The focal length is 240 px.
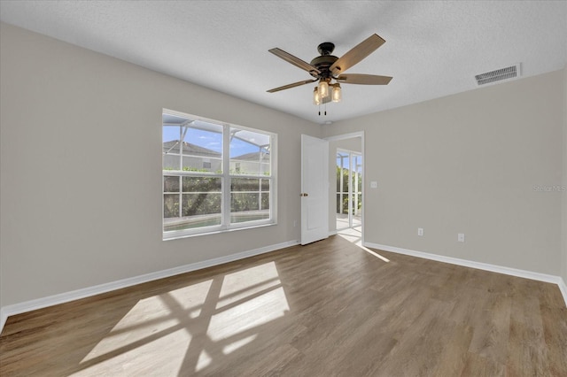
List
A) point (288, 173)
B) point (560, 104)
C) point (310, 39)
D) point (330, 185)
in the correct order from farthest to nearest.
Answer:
point (330, 185) → point (288, 173) → point (560, 104) → point (310, 39)

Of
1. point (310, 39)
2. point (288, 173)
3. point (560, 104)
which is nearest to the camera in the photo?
point (310, 39)

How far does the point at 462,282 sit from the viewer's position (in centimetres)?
299

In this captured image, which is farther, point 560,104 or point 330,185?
point 330,185

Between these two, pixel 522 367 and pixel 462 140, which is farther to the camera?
pixel 462 140

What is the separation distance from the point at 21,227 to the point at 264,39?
2.93 metres

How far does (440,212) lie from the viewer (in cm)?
389

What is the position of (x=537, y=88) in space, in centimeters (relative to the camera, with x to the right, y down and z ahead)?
(326, -129, 309)

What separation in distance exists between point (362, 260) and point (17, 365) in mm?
3790

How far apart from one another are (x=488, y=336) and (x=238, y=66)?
11.7 feet

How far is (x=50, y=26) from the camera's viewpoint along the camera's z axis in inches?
88.5

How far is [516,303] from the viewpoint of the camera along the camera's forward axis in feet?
8.05

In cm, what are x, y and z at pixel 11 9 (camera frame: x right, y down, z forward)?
(-228, -151, 203)

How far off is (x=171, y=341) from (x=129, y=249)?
4.85 ft

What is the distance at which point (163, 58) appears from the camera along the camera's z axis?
9.09ft

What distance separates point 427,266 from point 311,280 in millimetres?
1854

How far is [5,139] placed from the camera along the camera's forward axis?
219 centimetres

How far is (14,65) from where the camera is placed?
2.24m

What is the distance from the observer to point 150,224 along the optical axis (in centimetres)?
304

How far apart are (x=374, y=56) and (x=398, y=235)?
10.1 ft

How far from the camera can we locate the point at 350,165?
6.91m

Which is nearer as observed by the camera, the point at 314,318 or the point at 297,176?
the point at 314,318

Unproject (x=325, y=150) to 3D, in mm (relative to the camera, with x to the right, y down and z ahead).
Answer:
(952, -872, 5453)
